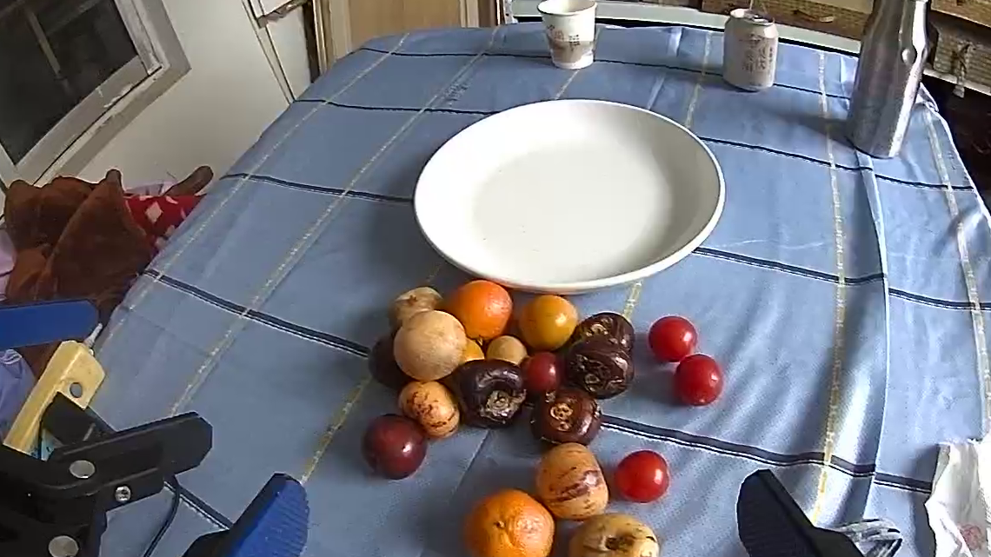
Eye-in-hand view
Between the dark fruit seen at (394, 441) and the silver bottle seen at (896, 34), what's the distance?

55.9 cm.

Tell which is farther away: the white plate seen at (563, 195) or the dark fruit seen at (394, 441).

The white plate.

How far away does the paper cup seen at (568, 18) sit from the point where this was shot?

57.3 cm.

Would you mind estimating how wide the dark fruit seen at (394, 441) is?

3.9 cm.

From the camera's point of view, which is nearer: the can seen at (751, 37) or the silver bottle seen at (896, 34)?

The silver bottle.

